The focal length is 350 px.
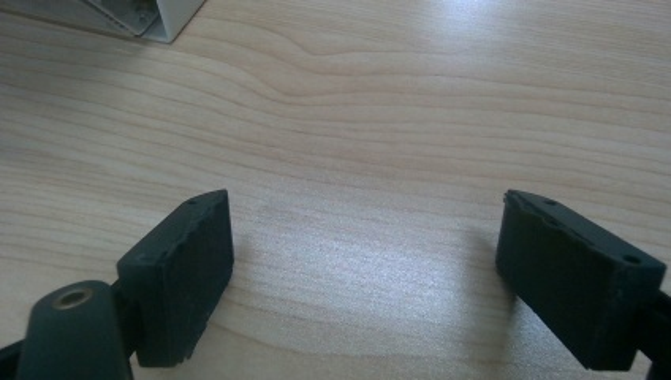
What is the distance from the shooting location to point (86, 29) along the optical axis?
0.155 meters

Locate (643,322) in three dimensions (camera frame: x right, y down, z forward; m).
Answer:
(0.053, 0.023, 0.059)

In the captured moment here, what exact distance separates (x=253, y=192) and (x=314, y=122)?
0.116 ft

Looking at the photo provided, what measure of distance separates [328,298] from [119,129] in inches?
3.93

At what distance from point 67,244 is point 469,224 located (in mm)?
127

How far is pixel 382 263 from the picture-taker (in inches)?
4.09

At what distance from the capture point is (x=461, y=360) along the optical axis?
91 mm

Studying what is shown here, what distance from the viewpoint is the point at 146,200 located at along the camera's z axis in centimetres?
11.4

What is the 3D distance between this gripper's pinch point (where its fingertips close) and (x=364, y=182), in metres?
0.010

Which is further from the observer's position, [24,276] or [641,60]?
[641,60]

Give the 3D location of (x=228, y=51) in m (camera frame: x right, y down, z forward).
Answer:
(-0.046, -0.060, 0.148)

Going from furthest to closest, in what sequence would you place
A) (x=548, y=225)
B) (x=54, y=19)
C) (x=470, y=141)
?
(x=54, y=19)
(x=470, y=141)
(x=548, y=225)

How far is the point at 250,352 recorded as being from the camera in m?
0.092

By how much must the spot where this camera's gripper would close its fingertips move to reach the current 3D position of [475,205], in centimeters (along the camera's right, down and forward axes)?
(3.8, -0.1, 0.1)

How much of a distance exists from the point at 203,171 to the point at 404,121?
0.075m

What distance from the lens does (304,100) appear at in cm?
13.4

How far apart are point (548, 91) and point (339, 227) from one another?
10.3cm

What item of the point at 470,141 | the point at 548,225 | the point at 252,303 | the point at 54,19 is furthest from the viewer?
the point at 54,19

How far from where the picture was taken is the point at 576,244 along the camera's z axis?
0.214 ft

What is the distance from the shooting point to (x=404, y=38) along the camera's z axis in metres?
0.152

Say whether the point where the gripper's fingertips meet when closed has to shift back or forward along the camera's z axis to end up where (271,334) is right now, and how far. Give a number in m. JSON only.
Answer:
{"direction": "back", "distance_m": 0.018}

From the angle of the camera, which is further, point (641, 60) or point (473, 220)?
point (641, 60)

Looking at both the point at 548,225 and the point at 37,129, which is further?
the point at 37,129

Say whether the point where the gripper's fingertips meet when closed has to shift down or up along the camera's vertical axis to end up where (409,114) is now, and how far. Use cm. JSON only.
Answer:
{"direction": "up", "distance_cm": 3.5}

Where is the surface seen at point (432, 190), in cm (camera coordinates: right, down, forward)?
(3.3, 0.0, 11.6)

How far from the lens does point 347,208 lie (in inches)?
4.43

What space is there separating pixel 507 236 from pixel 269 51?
0.118 metres
